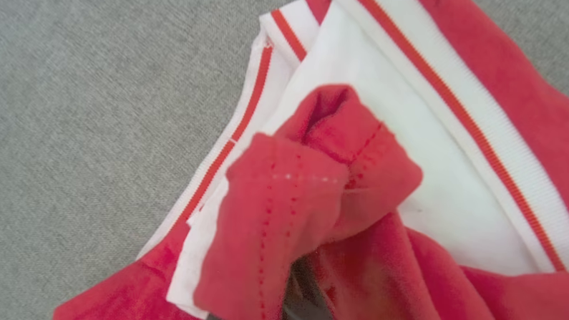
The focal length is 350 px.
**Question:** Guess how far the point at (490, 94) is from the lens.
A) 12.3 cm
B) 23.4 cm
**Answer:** A

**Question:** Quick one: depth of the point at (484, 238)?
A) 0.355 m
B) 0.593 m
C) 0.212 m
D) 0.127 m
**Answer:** D

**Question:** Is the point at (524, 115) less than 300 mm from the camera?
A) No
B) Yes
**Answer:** B

